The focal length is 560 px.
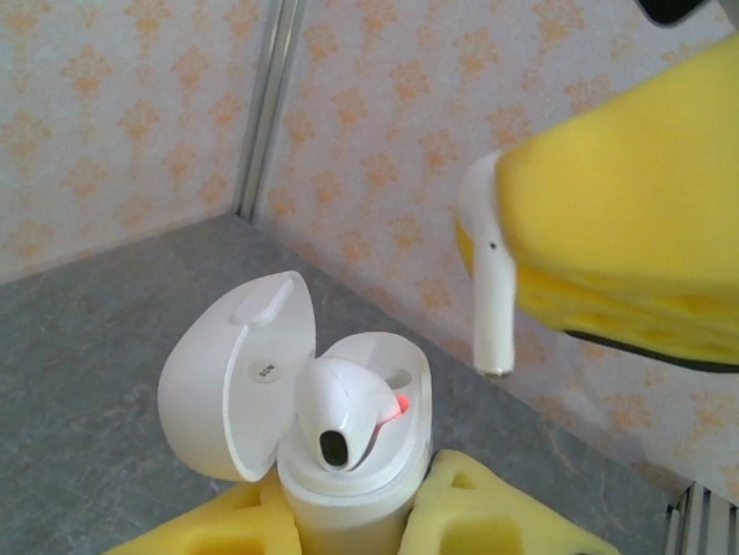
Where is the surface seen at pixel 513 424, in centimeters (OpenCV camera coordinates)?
(17.0, 17.3, 66.8)

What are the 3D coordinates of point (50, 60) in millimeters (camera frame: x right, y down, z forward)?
(-315, -214, 541)

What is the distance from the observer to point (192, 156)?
30.32 inches

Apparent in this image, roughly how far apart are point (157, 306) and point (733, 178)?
0.65m

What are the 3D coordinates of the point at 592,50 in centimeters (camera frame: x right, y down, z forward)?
(23.3, -23.7, 59.7)

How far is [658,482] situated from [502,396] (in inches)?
8.72

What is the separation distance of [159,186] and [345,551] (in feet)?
2.44

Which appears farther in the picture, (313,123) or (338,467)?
(313,123)

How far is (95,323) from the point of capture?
59.2 cm

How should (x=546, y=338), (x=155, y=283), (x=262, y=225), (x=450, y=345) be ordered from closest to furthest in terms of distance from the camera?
(x=155, y=283)
(x=546, y=338)
(x=450, y=345)
(x=262, y=225)

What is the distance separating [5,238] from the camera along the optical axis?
1.941 ft

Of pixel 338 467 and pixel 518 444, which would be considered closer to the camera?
pixel 338 467

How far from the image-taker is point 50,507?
419 mm

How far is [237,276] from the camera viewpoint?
74.1 centimetres

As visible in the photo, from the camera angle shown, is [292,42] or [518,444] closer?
[518,444]

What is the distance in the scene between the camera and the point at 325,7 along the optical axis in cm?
73.7

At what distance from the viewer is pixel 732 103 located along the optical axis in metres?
0.07

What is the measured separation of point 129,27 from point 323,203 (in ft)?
1.15

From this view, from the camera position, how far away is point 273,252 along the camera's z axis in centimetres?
81.9

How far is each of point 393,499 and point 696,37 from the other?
621 millimetres

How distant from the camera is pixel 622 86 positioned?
593 mm

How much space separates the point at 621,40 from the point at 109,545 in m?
0.66

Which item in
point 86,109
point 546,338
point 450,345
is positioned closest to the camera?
point 86,109
